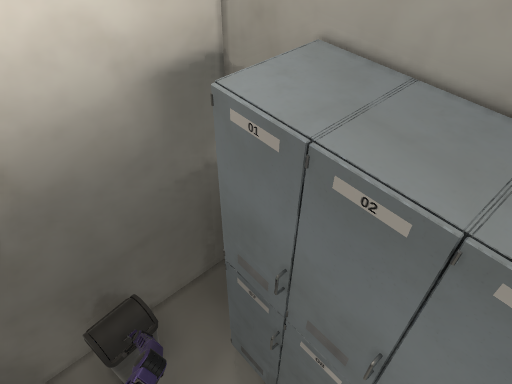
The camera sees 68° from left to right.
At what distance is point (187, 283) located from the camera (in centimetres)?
265.2

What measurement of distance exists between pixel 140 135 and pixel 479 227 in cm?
141.4

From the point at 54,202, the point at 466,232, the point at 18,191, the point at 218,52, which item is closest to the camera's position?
the point at 466,232

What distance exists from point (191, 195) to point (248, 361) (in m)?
0.999

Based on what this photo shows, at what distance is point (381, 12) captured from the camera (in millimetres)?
1111

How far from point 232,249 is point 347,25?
0.924 m

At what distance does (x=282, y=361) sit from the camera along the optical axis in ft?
5.684

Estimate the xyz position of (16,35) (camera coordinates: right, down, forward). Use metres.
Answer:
(-0.751, -0.491, 1.194)

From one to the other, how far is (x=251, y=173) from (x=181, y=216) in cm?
116.3

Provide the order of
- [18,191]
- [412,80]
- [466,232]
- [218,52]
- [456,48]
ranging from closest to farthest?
[466,232], [456,48], [412,80], [18,191], [218,52]

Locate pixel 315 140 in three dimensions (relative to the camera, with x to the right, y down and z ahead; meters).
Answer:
(0.140, -0.121, 0.895)

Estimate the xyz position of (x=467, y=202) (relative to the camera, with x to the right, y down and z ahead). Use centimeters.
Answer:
(41.8, 2.1, 75.2)

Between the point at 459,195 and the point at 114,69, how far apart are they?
1.280 m

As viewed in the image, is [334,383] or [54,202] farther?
[54,202]

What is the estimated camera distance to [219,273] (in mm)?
2720

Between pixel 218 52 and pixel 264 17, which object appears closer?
pixel 264 17

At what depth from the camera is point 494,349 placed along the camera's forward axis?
755 millimetres

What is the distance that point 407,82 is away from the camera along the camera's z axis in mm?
1099

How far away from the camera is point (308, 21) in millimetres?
1326

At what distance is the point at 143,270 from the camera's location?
2.245 m

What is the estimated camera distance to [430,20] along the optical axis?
3.343 ft

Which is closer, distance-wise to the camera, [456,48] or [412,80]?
[456,48]

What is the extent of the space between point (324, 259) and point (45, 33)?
1144 mm
